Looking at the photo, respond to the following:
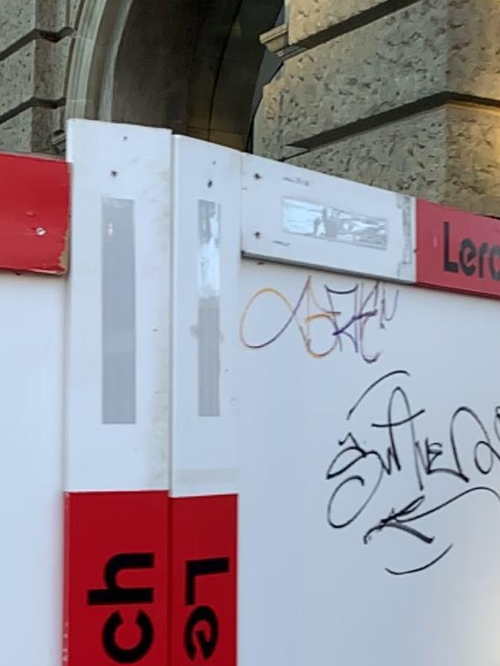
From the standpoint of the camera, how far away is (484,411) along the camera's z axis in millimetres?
2542

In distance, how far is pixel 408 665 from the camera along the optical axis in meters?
2.30

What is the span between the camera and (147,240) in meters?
1.79

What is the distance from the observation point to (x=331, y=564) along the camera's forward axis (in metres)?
2.12

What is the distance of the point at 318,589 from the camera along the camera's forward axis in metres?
2.09

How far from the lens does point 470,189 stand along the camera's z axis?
270 centimetres

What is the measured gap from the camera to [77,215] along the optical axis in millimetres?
1788
